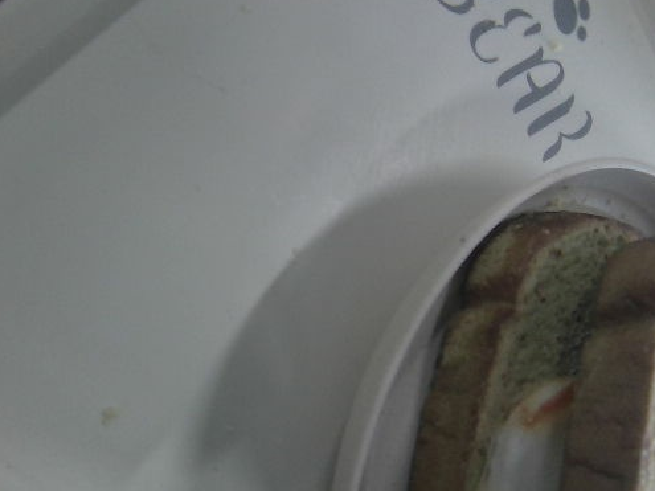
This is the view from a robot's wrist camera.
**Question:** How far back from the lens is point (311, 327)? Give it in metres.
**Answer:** about 0.170 m

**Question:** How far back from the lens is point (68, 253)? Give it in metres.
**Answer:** about 0.137 m

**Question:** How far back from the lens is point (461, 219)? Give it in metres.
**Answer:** about 0.197 m

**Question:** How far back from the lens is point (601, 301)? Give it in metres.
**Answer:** about 0.162 m

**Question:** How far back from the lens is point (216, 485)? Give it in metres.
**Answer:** about 0.158 m

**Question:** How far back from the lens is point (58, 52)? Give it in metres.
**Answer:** about 0.133 m

